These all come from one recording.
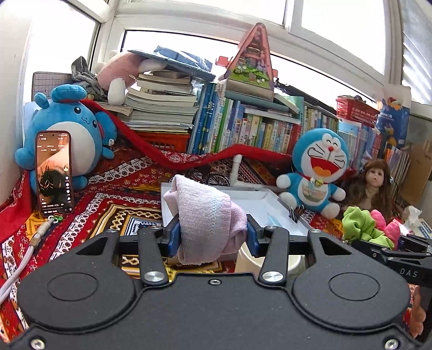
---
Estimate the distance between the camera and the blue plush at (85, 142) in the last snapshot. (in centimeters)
37.5 centimetres
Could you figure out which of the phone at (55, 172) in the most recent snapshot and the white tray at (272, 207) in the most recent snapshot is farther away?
the white tray
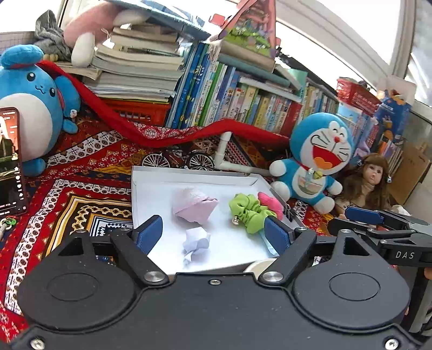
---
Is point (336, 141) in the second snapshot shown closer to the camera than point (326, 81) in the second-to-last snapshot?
yes
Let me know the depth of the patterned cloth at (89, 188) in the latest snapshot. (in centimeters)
30.8 centimetres
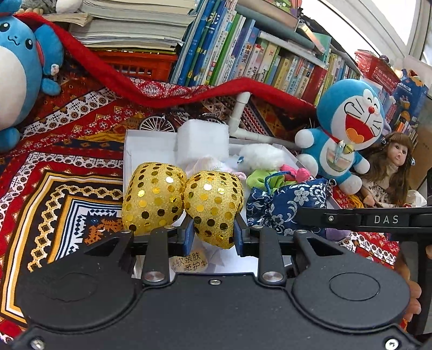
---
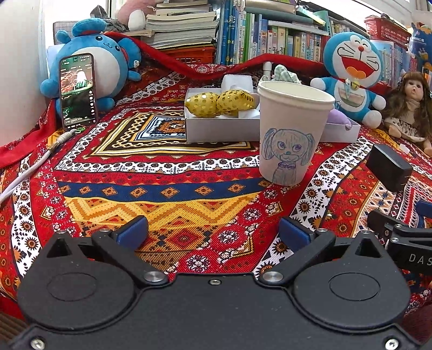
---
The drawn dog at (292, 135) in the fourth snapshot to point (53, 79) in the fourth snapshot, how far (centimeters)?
46.3 centimetres
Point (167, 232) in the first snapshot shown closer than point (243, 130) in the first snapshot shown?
yes
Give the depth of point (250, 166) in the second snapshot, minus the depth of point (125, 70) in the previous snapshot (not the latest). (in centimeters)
26.1 centimetres
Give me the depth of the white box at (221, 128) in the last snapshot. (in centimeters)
26.1 centimetres
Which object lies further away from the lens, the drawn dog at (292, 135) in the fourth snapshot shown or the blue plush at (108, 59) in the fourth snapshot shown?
the blue plush
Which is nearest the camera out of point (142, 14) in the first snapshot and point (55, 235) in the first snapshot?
point (55, 235) in the first snapshot
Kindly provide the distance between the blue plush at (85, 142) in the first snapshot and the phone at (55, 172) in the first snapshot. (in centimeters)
10.3 centimetres
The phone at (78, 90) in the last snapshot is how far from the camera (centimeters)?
31.6 centimetres
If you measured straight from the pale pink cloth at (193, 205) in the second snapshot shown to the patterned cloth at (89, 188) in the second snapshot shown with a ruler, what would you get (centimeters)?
19.1 centimetres
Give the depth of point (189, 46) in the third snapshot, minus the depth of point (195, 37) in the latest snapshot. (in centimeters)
-12.3 centimetres
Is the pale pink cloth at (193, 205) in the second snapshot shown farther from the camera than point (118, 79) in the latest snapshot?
no
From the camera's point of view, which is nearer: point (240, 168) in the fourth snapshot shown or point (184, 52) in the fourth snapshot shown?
point (240, 168) in the fourth snapshot shown
